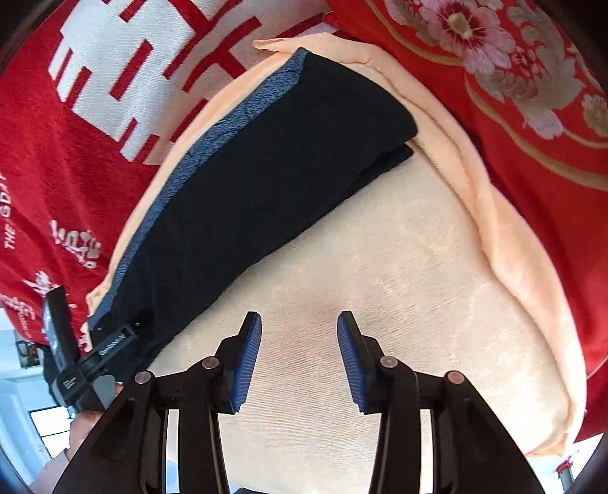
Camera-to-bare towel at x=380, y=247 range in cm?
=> Around 12.9 centimeters
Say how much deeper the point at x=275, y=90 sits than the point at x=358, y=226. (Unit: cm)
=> Around 4.0 centimeters
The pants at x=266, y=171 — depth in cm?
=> Around 17.4 centimeters
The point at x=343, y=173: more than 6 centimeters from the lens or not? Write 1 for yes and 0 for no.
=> 1
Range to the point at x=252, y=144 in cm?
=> Around 18.5 centimeters
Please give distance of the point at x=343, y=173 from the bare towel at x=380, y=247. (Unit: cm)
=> Around 5.4 centimeters
